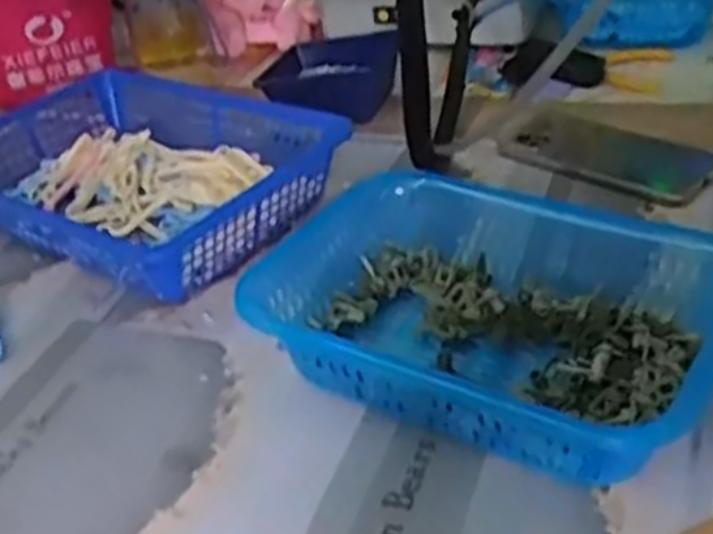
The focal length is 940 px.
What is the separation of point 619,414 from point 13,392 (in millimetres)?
352

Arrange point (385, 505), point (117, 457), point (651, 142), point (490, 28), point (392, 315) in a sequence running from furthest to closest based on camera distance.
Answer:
point (490, 28)
point (651, 142)
point (392, 315)
point (117, 457)
point (385, 505)

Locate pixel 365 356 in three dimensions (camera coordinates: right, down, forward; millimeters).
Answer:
(5, 45, 470)

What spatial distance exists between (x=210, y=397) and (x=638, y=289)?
0.845 ft

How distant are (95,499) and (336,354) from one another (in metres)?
0.146

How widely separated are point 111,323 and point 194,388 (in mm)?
95

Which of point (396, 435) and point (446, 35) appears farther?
point (446, 35)

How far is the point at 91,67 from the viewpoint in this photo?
3.040ft

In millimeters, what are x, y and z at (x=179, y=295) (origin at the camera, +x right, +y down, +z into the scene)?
(-117, 18, 621)

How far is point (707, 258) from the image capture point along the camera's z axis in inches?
20.70

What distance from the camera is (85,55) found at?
919mm

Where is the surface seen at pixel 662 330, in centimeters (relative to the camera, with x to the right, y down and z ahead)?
(16.5, 3.4, 50.9)

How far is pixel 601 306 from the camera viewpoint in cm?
54.2

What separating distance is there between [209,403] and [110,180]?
0.266m

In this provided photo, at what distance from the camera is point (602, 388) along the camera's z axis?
19.37 inches

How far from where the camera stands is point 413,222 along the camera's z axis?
0.606 m

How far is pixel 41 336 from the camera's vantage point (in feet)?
2.010

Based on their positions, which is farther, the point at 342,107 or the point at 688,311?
the point at 342,107

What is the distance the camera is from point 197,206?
27.28 inches

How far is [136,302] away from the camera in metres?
0.630

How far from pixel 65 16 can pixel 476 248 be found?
510 millimetres

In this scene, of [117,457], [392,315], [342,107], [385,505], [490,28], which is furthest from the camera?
[490,28]
